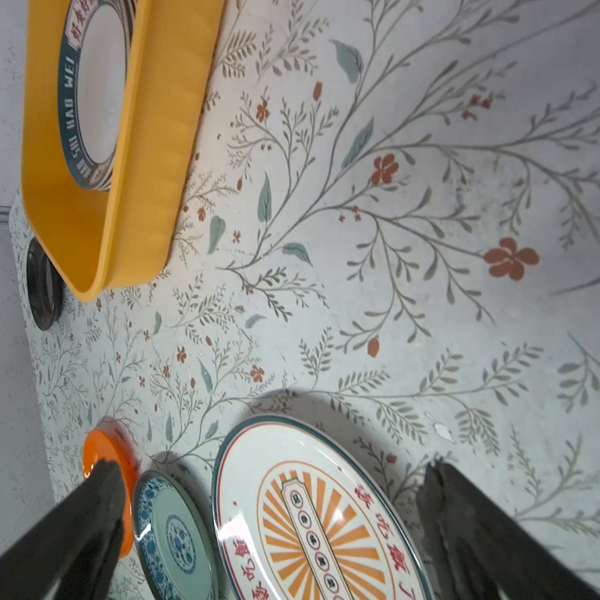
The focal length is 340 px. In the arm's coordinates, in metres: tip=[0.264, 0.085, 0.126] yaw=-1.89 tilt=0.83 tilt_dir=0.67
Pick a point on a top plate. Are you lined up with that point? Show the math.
Top plate: pixel (313, 538)
Spot straight below the gripper: (419, 383)
Offset right in the image: about -0.067 m
Offset up in the image: about -0.114 m
Image right, in the arm's axes = (cos(yaw), sin(yaw)) = (cos(-1.89), sin(-1.89)) = (-0.314, -0.949)
Image up, in the arm's axes = (-sin(yaw), cos(yaw)) = (0.949, -0.314)
Move = offset right * image right + offset up * image up = -0.067 * (-0.314, -0.949) + (-0.114) * (0.949, -0.314) = (-0.087, 0.099) m
Target = tip + move = (0.264, 0.085) + (-0.087, 0.099) = (0.177, 0.184) m
Distance to move = sqrt((-0.087)^2 + 0.099^2) = 0.132 m
Lined up (within 0.02 m)? 0.132 >= 0.02, so no
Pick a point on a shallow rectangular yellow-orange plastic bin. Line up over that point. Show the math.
Shallow rectangular yellow-orange plastic bin: pixel (80, 230)
Spot straight below the gripper: (419, 383)
Offset right in the image: about -0.372 m
Offset up in the image: about 0.105 m
Image right, in the arm's axes = (cos(yaw), sin(yaw)) = (cos(-1.89), sin(-1.89)) = (-0.314, -0.949)
Image up, in the arm's axes = (-sin(yaw), cos(yaw)) = (0.949, -0.314)
Move = offset right * image right + offset up * image up = -0.372 * (-0.314, -0.949) + 0.105 * (0.949, -0.314) = (0.216, 0.320) m
Target = tip + move = (0.264, 0.085) + (0.216, 0.320) = (0.480, 0.405) m
Distance to move = sqrt(0.216^2 + 0.320^2) = 0.386 m
Lined up already (within 0.02 m)? 0.386 >= 0.02, so no
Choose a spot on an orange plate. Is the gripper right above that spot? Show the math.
Orange plate: pixel (107, 440)
Spot straight below the gripper: (419, 383)
Offset right in the image: about -0.374 m
Offset up in the image: about -0.139 m
Image right, in the arm's axes = (cos(yaw), sin(yaw)) = (cos(-1.89), sin(-1.89)) = (-0.314, -0.949)
Image up, in the arm's axes = (-sin(yaw), cos(yaw)) = (0.949, -0.314)
Move = offset right * image right + offset up * image up = -0.374 * (-0.314, -0.949) + (-0.139) * (0.949, -0.314) = (-0.014, 0.399) m
Target = tip + move = (0.264, 0.085) + (-0.014, 0.399) = (0.250, 0.484) m
Distance to move = sqrt((-0.014)^2 + 0.399^2) = 0.399 m
Lined up (within 0.02 m)? 0.399 >= 0.02, so no
